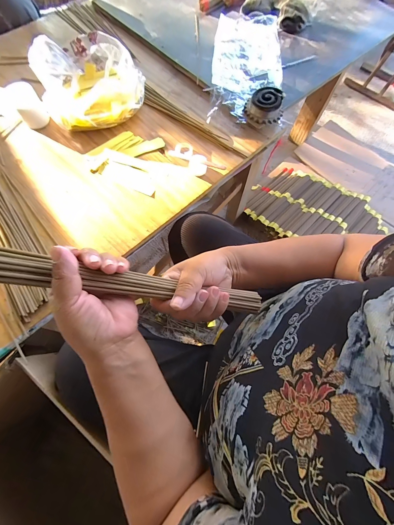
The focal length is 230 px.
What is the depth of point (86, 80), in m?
0.475
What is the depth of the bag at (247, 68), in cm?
59.4
